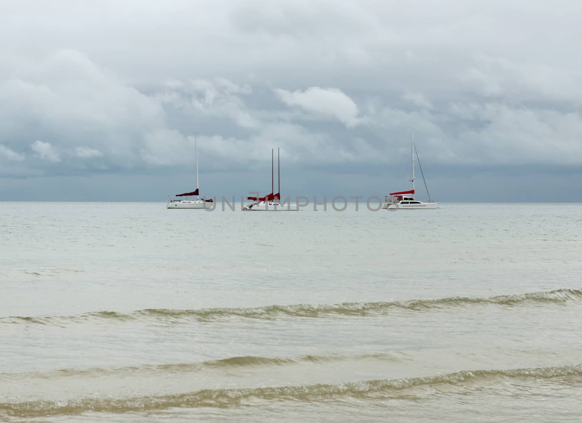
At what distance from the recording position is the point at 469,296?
65.8ft

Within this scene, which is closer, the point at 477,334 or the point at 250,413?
the point at 250,413

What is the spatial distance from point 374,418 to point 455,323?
8.07 metres

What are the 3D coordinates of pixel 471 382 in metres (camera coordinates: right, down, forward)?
(3.26, 3.11, 9.87)

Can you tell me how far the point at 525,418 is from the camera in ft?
26.7

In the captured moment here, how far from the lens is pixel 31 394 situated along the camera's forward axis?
8985 mm

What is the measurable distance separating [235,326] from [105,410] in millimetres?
6676

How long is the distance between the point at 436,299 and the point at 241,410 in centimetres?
1201

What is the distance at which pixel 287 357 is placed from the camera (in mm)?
11557

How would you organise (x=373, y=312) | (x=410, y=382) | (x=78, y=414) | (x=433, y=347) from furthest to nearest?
(x=373, y=312), (x=433, y=347), (x=410, y=382), (x=78, y=414)

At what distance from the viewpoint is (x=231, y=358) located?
443 inches

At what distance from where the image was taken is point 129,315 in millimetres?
16161

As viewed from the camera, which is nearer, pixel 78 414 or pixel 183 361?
pixel 78 414

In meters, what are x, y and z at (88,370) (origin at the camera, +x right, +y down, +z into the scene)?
(-3.81, 3.01, 10.39)

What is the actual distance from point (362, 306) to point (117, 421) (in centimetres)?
1096

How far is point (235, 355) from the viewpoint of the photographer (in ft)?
38.4

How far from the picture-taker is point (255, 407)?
8.61 meters

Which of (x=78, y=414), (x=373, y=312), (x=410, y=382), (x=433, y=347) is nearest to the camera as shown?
(x=78, y=414)

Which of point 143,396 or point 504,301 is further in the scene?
point 504,301

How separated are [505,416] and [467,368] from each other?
2.46 meters

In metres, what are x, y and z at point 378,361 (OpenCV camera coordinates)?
(1.77, 3.07, 11.11)

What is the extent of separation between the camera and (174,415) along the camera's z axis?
818 cm

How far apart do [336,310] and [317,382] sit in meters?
7.46
